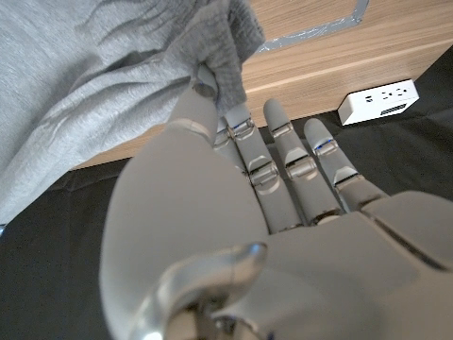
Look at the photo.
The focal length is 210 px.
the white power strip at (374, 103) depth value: 48cm
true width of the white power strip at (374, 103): 7cm
